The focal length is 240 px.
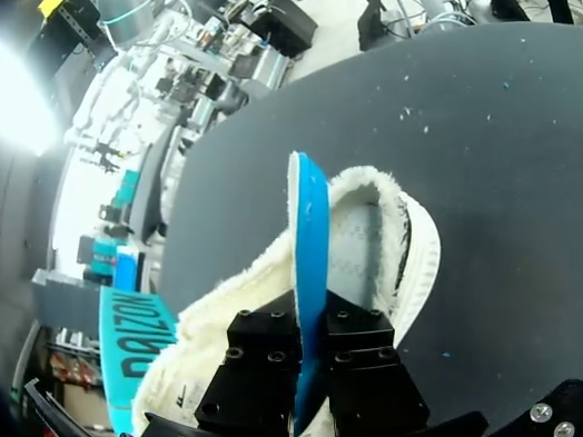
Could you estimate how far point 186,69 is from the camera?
2564mm

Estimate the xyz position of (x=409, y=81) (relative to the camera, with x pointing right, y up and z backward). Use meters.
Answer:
(0.098, 0.115, -0.155)

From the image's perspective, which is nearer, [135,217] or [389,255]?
[389,255]

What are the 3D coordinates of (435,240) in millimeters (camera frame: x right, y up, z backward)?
(77, -13, -110)

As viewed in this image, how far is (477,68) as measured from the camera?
0.11 metres

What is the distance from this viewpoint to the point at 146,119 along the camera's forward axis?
312.8 centimetres

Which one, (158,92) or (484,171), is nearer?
(484,171)

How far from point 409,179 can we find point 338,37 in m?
1.93

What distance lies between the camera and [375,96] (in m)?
0.18

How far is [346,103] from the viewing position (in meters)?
0.20

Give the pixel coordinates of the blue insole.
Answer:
(309,235)

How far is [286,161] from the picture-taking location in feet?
0.81

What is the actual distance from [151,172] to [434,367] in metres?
1.42

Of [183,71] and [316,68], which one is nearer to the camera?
[316,68]

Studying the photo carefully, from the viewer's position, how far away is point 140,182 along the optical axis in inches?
64.69

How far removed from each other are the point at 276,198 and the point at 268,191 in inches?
0.69

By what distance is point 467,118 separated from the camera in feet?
0.38

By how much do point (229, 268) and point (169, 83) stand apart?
363.5 centimetres
